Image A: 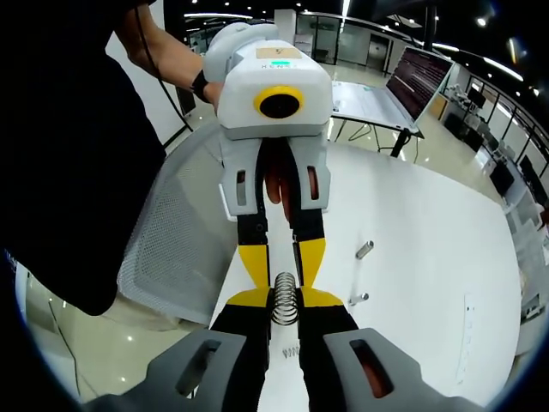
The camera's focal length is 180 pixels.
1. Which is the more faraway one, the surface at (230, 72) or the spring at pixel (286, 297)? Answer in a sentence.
Comparing the surface at (230, 72) with the spring at pixel (286, 297), the object at greater depth is the spring at pixel (286, 297).
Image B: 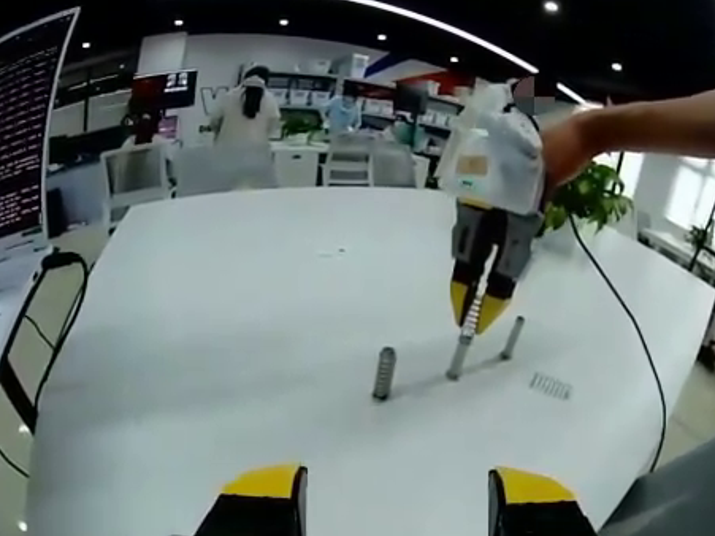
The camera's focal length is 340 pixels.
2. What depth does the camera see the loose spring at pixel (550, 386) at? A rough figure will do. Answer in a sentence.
The distance between the lens and the loose spring at pixel (550, 386) is 13 inches.
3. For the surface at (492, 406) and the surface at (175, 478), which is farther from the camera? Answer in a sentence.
Looking at the surface at (492, 406) and the surface at (175, 478), the one further back is the surface at (492, 406).
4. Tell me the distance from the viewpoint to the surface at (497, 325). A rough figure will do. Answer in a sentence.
The surface at (497, 325) sits 18 inches from the camera.
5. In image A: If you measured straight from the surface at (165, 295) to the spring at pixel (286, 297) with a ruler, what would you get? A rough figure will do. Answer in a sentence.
The estimated distance from the spring at pixel (286, 297) to the surface at (165, 295) is 8 inches.
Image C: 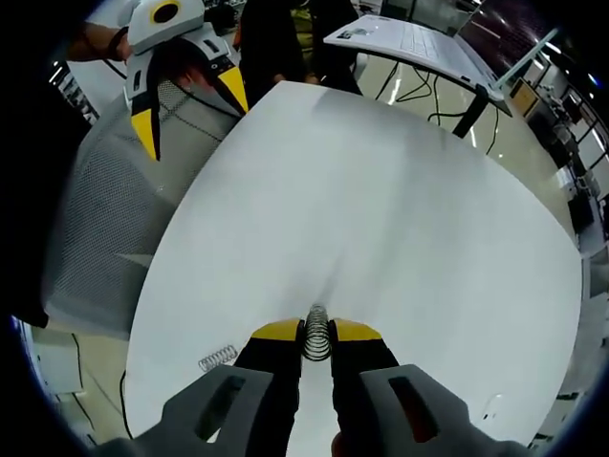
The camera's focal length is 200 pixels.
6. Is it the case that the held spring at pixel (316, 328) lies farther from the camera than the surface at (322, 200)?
no
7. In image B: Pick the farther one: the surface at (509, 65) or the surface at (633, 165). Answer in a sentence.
Ranking the surface at (509, 65) and the surface at (633, 165) by depth, the farther comes out as the surface at (509, 65).
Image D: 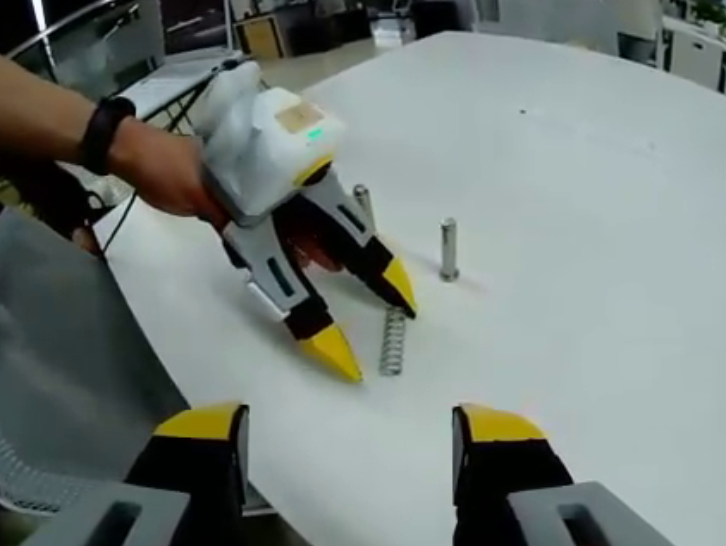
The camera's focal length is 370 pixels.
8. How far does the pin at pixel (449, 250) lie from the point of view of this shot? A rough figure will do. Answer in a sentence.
The distance from the camera to the pin at pixel (449, 250) is 11 inches.
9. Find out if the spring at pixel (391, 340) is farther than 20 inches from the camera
no
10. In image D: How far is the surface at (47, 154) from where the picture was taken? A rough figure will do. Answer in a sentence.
The depth of the surface at (47, 154) is 8 inches.
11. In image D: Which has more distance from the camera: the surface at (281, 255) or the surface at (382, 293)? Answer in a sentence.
As for the surface at (382, 293) and the surface at (281, 255), the farther away is the surface at (382, 293).
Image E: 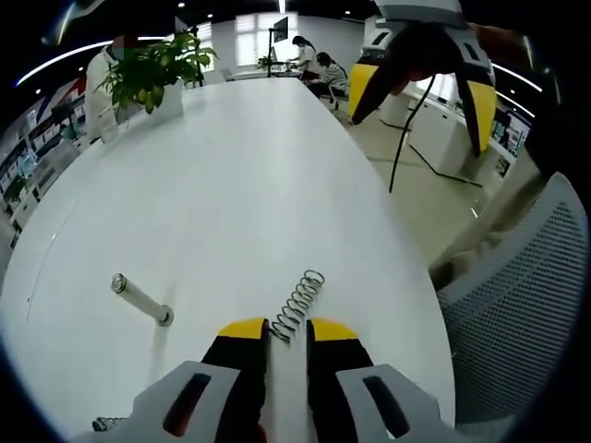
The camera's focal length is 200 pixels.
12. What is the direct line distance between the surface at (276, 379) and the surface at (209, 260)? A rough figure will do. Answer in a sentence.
The surface at (276, 379) and the surface at (209, 260) sit about 4 inches from each other.
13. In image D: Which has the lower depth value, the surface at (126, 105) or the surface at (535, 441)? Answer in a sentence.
Of the surface at (126, 105) and the surface at (535, 441), the camera is closer to the surface at (535, 441).
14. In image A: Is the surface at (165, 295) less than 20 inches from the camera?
yes
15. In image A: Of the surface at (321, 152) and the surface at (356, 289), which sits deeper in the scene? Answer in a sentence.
Of the pair the surface at (321, 152) and the surface at (356, 289), the one farther out is the surface at (356, 289).
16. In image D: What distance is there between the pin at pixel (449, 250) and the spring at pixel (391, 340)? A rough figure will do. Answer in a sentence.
The pin at pixel (449, 250) and the spring at pixel (391, 340) sit about 3 inches from each other.
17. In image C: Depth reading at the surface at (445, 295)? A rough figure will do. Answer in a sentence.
The camera depth at the surface at (445, 295) is 8 inches.
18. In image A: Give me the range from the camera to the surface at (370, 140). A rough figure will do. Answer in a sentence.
Measured from the camera, the surface at (370, 140) is 74 inches away.
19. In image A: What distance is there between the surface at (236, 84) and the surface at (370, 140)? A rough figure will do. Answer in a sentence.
The estimated distance from the surface at (370, 140) to the surface at (236, 84) is 88 inches.
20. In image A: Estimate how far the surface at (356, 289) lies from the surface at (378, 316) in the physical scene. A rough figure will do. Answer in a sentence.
The distance from the surface at (378, 316) to the surface at (356, 289) is 3 inches.
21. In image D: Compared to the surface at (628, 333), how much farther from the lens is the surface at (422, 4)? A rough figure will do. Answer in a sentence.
The depth of the surface at (422, 4) exceeds that of the surface at (628, 333) by 134 inches.
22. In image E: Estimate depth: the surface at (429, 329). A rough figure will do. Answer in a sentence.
The range from the camera to the surface at (429, 329) is 4 inches.
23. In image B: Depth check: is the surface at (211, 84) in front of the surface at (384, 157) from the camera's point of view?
no
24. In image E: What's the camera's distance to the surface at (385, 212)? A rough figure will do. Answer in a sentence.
From the lens, the surface at (385, 212) is about 8 inches away.
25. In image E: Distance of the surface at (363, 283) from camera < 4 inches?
no
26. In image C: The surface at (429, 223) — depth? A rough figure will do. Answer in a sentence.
The camera sees the surface at (429, 223) at a depth of 9 inches.
